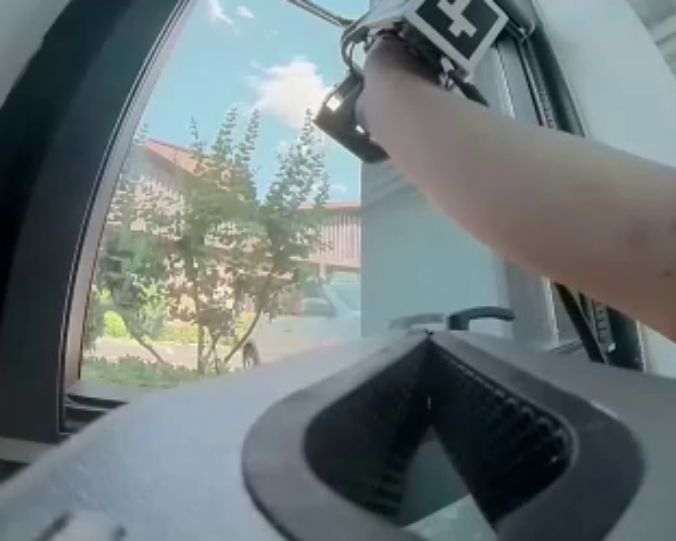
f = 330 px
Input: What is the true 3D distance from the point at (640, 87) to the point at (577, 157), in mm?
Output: 623 mm
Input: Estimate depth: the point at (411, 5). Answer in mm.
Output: 163 mm
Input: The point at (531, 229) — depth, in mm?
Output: 145 mm
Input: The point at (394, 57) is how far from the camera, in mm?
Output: 219 mm
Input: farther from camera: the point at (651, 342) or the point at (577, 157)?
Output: the point at (651, 342)
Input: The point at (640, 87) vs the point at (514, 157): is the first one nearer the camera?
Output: no
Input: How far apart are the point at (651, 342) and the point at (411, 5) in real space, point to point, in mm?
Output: 644 mm
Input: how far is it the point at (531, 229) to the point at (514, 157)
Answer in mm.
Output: 40 mm
